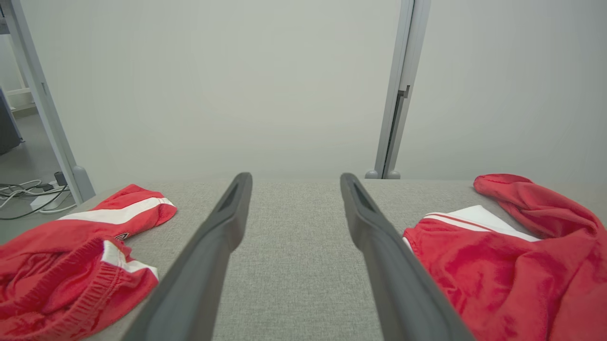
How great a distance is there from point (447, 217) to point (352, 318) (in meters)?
0.183

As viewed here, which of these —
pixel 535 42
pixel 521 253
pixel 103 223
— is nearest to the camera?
pixel 521 253

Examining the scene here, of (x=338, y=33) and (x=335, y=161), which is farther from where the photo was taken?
(x=335, y=161)

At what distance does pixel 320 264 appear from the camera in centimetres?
24.5

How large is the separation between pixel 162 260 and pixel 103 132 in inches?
26.02

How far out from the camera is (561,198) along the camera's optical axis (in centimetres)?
28.5

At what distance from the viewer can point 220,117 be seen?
66.2 centimetres

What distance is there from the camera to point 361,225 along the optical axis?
79 mm

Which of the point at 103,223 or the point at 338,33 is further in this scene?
the point at 338,33

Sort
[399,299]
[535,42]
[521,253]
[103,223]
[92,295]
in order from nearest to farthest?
[399,299] → [92,295] → [521,253] → [103,223] → [535,42]

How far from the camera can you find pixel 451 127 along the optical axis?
2.191 feet

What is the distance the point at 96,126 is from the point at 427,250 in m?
0.894

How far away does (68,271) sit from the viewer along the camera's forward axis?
194 mm

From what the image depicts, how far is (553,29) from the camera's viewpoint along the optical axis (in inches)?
21.46

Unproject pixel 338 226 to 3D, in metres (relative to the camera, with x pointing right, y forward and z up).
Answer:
(0.046, 0.302, -0.080)

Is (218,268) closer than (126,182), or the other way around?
(218,268)

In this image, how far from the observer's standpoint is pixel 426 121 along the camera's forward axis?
0.663 m

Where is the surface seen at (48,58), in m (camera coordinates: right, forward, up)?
(-0.701, 0.589, 0.293)

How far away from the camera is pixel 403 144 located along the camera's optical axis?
696 millimetres

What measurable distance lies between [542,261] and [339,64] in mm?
543

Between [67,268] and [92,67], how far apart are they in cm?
65.4

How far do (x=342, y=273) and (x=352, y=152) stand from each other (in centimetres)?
50.6

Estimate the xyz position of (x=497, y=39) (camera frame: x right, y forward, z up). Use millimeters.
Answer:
(492, 564, 321)
